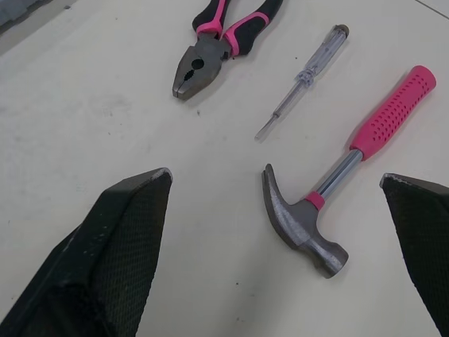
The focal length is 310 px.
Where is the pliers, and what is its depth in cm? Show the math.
Position in the image: (199, 68)
Edge pixels: (201, 13), (251, 48)
Apparent span = √((251 - 201)² + (48 - 13)²) = 61 px
Real span ≈ 4.6 cm
Distance from the camera = focal length × real span / apparent span = 310 × 4.6 / 61 = 23.4 cm
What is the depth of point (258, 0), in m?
0.261
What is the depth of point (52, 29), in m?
0.220
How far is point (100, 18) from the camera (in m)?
0.230
